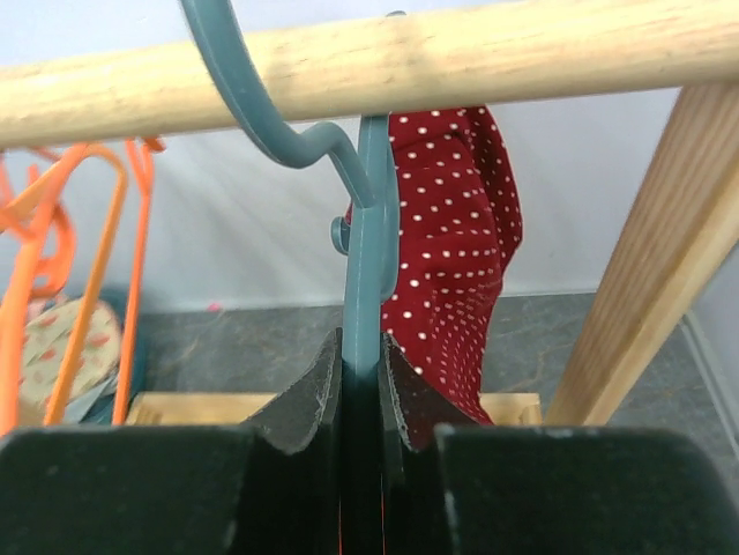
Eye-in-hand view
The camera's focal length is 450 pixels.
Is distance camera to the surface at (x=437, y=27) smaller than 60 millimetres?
No.
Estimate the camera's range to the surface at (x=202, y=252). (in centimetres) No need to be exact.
About 70 centimetres.
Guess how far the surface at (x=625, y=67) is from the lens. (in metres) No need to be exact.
About 0.12 metres.
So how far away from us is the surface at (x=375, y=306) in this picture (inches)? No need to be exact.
About 5 inches.
